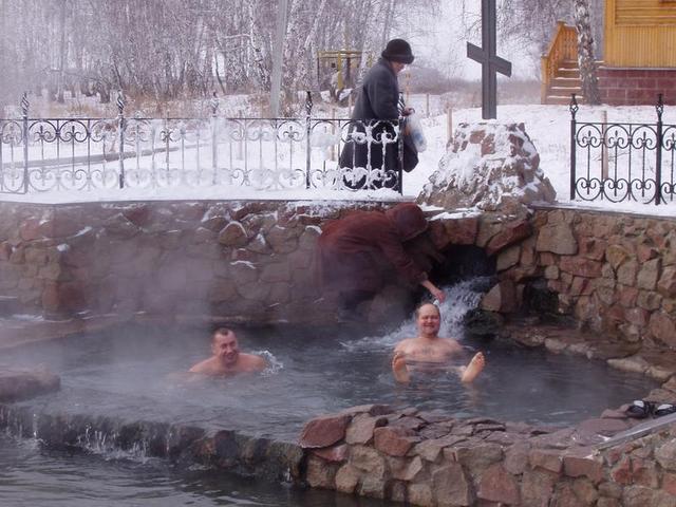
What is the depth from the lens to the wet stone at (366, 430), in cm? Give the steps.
Edge pixels: (346, 442), (385, 418)
True span across the line of sight ~ 28.3 cm
Span in pixels = sqrt((385 - 346)**2 + (442 - 418)**2) = 46 px
Focal length ~ 1160 px
Distance = focal length * true span / span in pixels = 1160 * 28.3 / 46 = 713.7 cm
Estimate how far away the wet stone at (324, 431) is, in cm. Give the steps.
Edge pixels: (299, 437), (347, 428)
True span across the line of sight ~ 30.3 cm
Span in pixels = sqrt((347 - 299)**2 + (437 - 428)**2) = 49 px
Distance = focal length * true span / span in pixels = 1160 * 30.3 / 49 = 717.3 cm
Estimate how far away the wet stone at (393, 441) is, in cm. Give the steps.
Edge pixels: (373, 434), (419, 440)
True span across the line of sight ~ 27.5 cm
Span in pixels = sqrt((419 - 373)**2 + (440 - 434)**2) = 46 px
Distance = focal length * true span / span in pixels = 1160 * 27.5 / 46 = 693.5 cm
